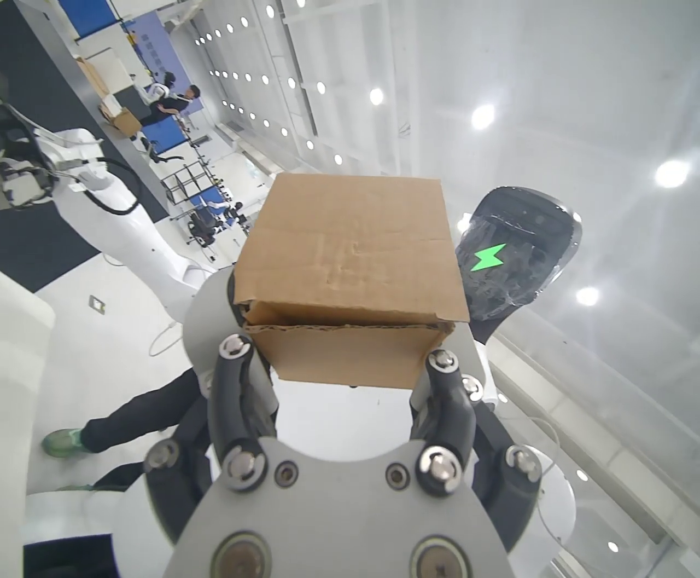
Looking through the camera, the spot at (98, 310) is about 1.73m away.
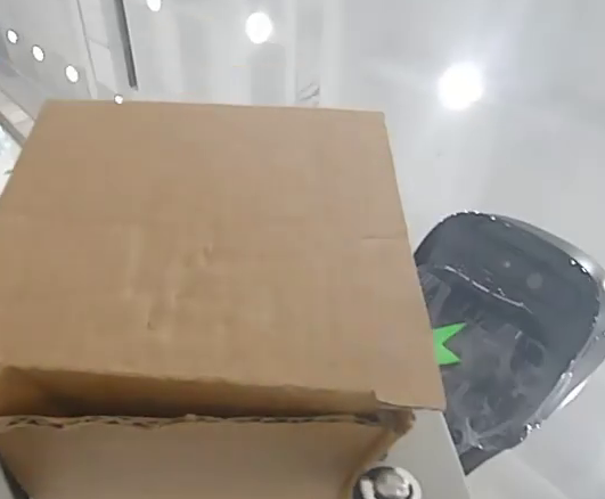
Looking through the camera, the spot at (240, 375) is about 0.08m away.
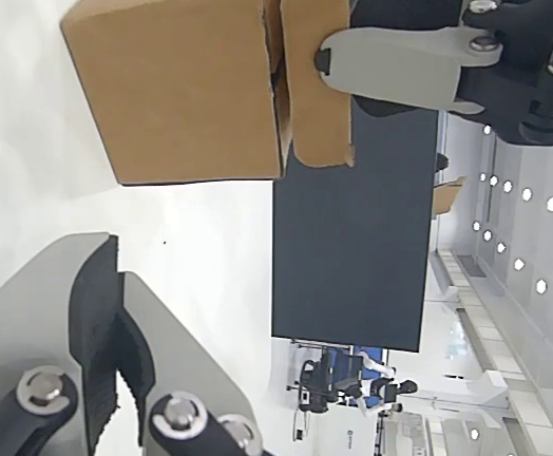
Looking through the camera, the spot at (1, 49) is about 0.17m away.
